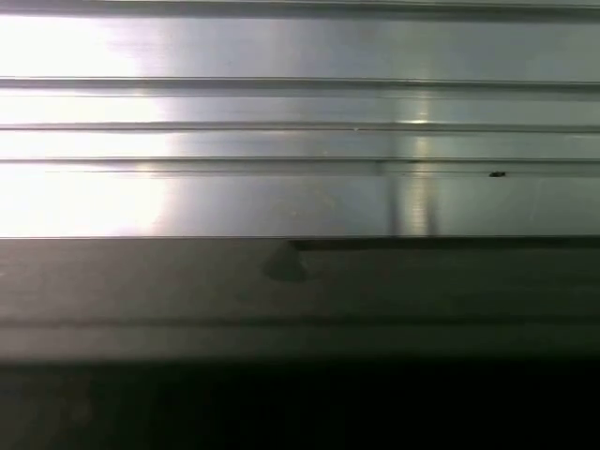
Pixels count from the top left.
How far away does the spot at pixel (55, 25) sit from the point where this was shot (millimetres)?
~182 mm.
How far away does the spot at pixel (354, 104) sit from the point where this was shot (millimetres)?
~192 mm.
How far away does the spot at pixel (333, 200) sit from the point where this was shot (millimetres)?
~207 mm.
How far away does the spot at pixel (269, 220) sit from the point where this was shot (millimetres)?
~209 mm.
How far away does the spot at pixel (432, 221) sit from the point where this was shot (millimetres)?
~211 mm.
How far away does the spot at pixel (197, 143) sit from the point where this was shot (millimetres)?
~196 mm.
